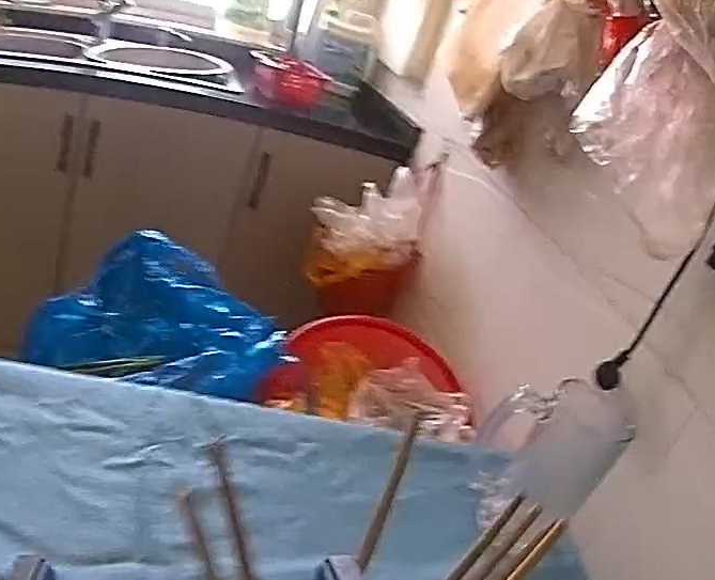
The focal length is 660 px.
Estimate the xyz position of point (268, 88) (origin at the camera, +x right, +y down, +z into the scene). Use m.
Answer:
(-0.180, -0.458, 1.432)

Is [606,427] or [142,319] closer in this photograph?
[606,427]

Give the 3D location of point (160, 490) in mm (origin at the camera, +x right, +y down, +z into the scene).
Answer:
(-144, 149, 455)

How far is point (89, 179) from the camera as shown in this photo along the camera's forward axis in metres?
1.304

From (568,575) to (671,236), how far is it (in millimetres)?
371

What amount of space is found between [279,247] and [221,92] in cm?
37.5

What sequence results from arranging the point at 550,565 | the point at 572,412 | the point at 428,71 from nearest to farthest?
the point at 572,412, the point at 550,565, the point at 428,71

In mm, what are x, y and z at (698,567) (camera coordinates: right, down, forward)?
(374, 259, 577)

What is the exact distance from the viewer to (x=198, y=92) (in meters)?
1.302

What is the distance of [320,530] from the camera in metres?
0.487

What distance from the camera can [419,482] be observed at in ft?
1.928

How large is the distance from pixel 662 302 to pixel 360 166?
86.2cm

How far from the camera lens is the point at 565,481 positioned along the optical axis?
52.6cm

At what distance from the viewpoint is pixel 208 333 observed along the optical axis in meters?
0.761

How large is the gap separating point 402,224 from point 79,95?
0.690 meters

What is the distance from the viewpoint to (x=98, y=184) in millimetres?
1315

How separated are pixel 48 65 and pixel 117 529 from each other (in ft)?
3.622

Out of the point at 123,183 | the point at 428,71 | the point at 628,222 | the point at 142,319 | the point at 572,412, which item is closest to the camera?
the point at 572,412

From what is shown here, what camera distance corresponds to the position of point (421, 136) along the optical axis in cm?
142.1

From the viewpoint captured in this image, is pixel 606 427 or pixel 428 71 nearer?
pixel 606 427

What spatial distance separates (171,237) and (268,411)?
92.3 cm

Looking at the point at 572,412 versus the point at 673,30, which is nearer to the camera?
the point at 572,412

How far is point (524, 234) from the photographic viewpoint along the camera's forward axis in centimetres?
102.2
